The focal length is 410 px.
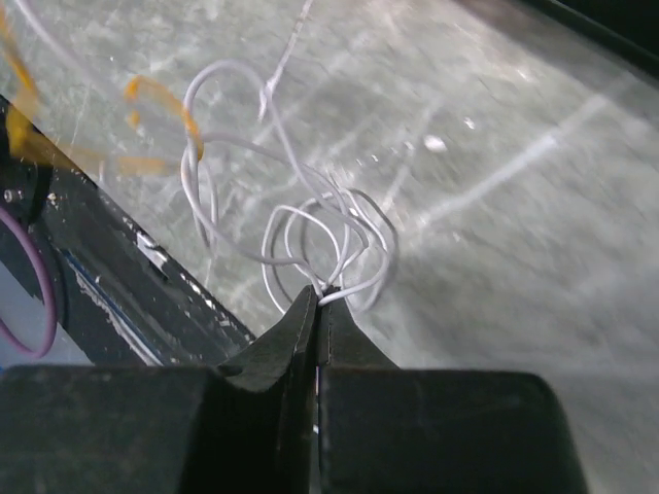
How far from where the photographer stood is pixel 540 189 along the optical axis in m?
0.146

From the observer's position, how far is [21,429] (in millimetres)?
31

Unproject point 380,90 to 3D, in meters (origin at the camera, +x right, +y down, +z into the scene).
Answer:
(0.018, -0.065, 0.170)

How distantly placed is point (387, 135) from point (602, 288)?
0.099 m

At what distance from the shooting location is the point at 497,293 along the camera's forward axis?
0.158m

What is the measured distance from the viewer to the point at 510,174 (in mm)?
150

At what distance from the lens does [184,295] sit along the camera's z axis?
24.4 centimetres

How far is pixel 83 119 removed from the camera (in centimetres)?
27.3

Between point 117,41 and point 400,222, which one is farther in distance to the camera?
point 117,41

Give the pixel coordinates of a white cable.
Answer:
(309, 221)

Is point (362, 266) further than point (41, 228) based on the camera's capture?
No

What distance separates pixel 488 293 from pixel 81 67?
289 mm

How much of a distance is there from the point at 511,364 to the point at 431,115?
103 millimetres

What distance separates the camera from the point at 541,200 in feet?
0.479

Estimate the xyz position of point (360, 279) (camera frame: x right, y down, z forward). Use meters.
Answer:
(0.011, 0.016, 0.186)

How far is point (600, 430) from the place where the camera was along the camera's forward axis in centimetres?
14.6

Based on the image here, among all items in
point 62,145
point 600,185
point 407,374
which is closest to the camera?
point 407,374

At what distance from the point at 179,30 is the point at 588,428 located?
10.56 inches
